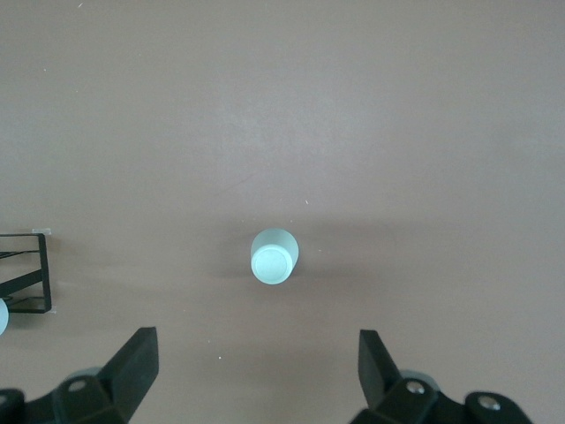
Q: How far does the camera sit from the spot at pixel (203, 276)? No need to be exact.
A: About 0.55m from the camera.
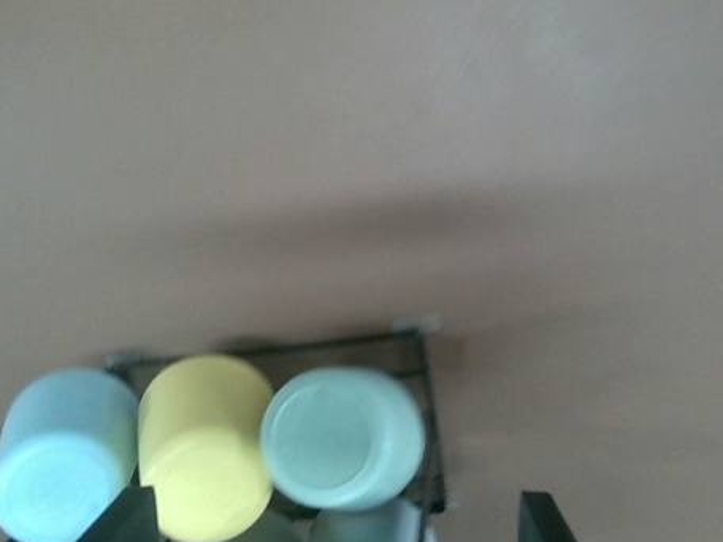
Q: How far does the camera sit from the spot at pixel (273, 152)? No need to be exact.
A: About 0.39m from the camera.
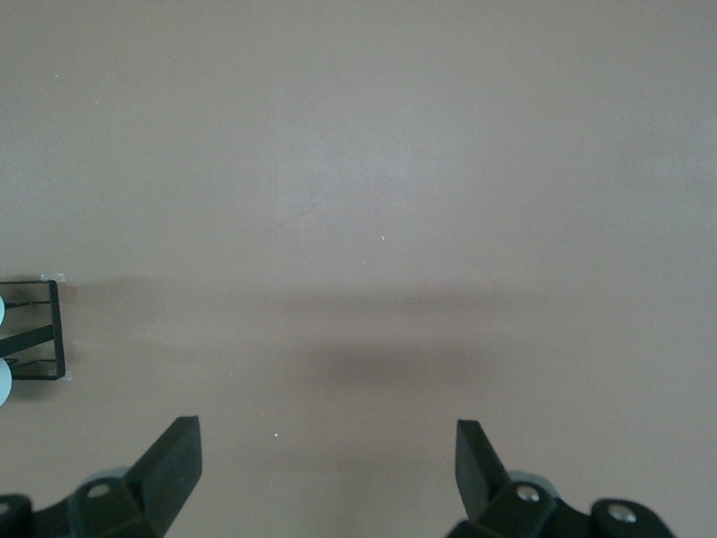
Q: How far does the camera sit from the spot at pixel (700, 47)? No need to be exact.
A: About 0.51m from the camera.
